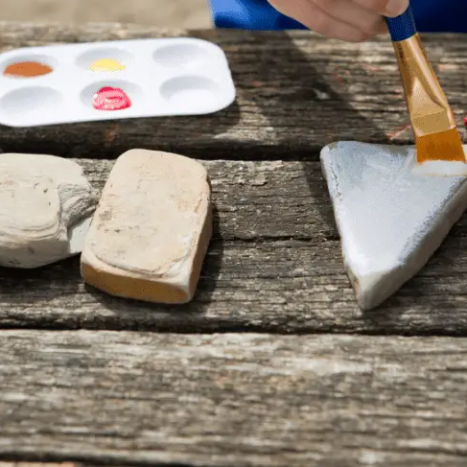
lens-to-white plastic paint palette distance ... 70.4 cm
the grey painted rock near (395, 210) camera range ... 60.2 cm
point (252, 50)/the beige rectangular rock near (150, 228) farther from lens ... point (252, 50)
